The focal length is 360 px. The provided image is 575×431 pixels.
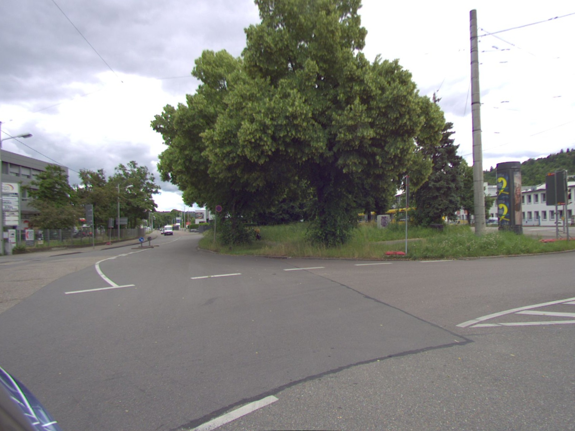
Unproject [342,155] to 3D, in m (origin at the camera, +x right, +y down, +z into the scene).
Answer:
(2.48, -2.64, 16.07)

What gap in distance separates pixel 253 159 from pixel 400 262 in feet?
24.0

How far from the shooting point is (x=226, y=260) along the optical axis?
1814 cm

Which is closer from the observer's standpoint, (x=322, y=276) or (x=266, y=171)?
(x=322, y=276)

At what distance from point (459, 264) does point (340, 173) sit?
7.60 metres

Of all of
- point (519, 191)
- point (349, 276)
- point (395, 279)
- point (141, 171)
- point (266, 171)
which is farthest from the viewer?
point (141, 171)

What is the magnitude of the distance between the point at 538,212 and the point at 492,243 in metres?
65.0

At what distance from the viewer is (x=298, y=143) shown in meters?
16.0

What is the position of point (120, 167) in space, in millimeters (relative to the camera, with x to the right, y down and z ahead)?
(-33713, -9422, 74250)

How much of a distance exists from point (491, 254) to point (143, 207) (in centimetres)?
6480

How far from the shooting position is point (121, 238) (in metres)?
57.5

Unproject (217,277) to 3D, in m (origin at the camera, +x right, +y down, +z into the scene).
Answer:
(-2.12, 1.84, 11.12)

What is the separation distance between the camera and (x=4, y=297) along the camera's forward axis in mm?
8677

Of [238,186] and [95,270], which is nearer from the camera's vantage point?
[95,270]

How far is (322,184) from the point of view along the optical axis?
58.7 ft

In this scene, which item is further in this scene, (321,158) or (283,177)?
(283,177)

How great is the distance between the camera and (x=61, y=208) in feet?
131

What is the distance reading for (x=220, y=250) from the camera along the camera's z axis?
22396mm

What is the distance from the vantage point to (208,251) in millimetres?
24731

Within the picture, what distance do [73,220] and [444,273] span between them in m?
39.3

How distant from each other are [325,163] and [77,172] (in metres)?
44.1

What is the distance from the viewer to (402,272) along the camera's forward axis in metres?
10.9

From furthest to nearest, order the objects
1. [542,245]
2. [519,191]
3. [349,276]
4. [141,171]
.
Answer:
1. [141,171]
2. [519,191]
3. [542,245]
4. [349,276]
